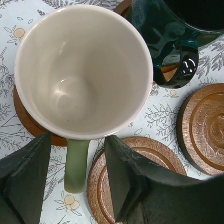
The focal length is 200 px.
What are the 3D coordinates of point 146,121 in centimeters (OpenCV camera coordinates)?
(3.8, 1.0, 23.8)

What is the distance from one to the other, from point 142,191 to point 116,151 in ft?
0.145

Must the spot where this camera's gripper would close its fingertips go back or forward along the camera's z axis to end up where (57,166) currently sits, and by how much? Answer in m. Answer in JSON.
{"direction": "forward", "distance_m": 0.060}

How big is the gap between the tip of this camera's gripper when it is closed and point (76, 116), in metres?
0.035

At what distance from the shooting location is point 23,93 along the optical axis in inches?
4.36

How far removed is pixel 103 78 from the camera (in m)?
0.166

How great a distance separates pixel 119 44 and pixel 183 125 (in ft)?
0.459

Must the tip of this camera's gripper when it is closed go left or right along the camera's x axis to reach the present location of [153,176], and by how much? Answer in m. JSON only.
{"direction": "right", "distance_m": 0.040}

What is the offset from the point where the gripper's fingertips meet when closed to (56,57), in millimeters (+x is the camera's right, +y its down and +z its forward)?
(-18, -63, 6)

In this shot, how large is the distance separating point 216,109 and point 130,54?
165mm

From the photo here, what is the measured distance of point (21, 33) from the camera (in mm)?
217

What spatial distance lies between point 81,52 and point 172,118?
14.0cm

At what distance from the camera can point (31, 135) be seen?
0.204 meters

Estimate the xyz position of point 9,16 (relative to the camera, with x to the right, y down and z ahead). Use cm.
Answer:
(-11.8, -11.2, 21.7)

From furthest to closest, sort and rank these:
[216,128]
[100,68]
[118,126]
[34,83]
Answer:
[216,128] > [100,68] > [34,83] > [118,126]

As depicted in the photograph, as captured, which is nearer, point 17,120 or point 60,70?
point 60,70

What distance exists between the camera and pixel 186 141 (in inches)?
9.26

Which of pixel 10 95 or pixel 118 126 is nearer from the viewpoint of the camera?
pixel 118 126

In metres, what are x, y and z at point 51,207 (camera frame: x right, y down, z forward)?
(-0.063, 0.099, 0.200)

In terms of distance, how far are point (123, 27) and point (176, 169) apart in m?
0.166

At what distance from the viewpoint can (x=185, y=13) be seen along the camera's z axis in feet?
0.790

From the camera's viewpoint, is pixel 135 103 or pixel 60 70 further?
pixel 60 70

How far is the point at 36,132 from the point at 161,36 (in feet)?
0.485

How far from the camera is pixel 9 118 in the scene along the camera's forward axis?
0.660ft

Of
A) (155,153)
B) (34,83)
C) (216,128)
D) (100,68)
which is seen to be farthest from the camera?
(216,128)

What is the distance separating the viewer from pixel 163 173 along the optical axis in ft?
0.258

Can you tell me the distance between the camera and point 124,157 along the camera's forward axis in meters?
0.097
